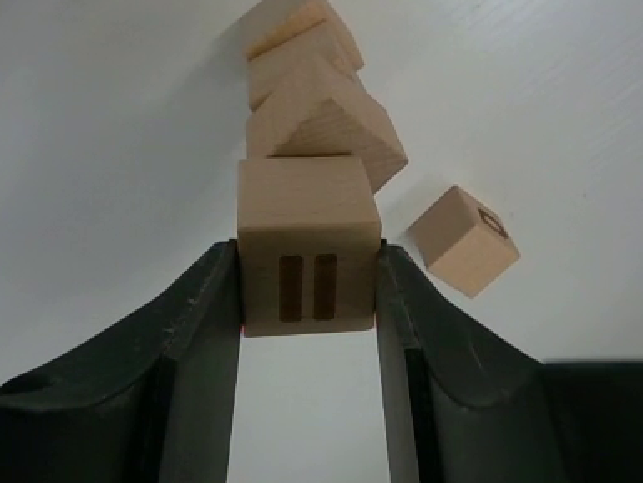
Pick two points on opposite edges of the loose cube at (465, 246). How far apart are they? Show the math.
Real span ≈ 4.1 cm
Opposite edges: (428, 207), (495, 279)
Span in the image = √((495 - 428)² + (279 - 207)²) = 98 px
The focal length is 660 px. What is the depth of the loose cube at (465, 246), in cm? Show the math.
Distance = focal length × real span / span in the image = 660 × 4.1 / 98 = 27.6 cm
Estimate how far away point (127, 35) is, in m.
0.227
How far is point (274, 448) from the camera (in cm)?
36.5
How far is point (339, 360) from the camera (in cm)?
33.4
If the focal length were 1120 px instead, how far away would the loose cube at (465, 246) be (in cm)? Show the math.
Distance = focal length × real span / span in the image = 1120 × 4.1 / 98 = 46.9 cm
